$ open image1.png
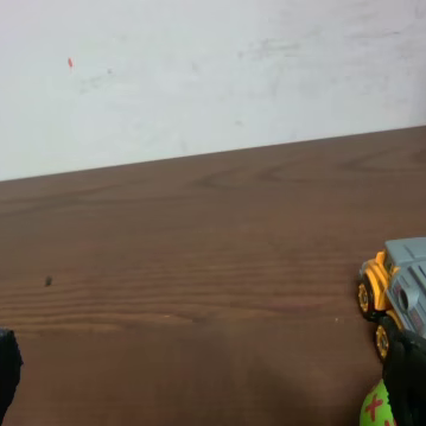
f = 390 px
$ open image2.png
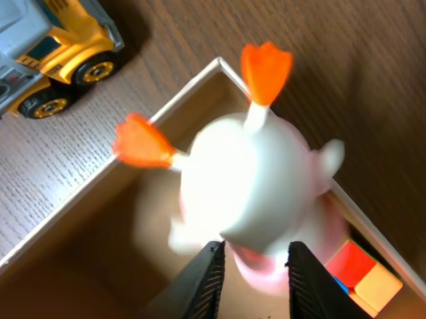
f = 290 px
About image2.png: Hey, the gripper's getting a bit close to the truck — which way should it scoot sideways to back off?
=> right
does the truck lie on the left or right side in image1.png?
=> right
